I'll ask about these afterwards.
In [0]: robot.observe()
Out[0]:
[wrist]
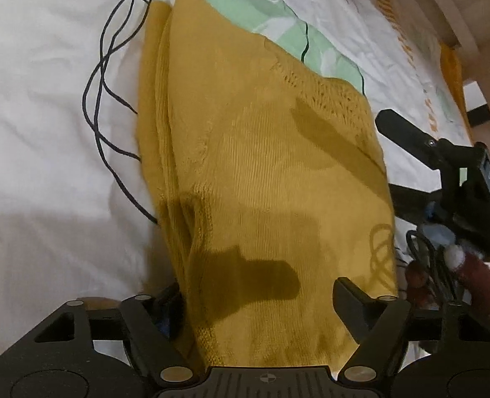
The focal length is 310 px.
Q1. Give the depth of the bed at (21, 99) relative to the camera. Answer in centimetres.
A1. 11.1

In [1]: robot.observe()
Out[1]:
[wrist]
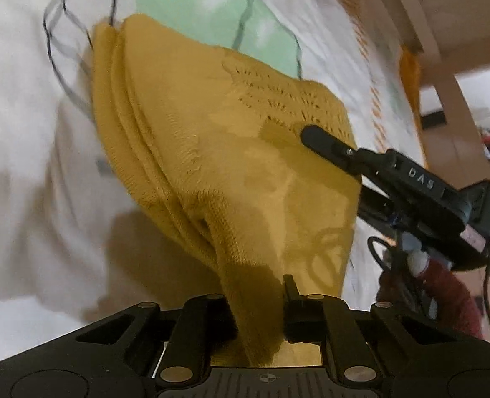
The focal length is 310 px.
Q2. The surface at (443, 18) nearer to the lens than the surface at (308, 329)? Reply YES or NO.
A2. NO

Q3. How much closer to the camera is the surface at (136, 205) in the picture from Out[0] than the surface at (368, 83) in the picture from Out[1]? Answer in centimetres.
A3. 47.0

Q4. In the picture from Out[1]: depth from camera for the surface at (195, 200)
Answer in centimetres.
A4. 13.5

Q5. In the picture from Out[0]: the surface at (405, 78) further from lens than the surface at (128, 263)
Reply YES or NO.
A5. YES

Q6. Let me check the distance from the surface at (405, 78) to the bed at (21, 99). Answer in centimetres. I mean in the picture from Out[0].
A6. 59.6

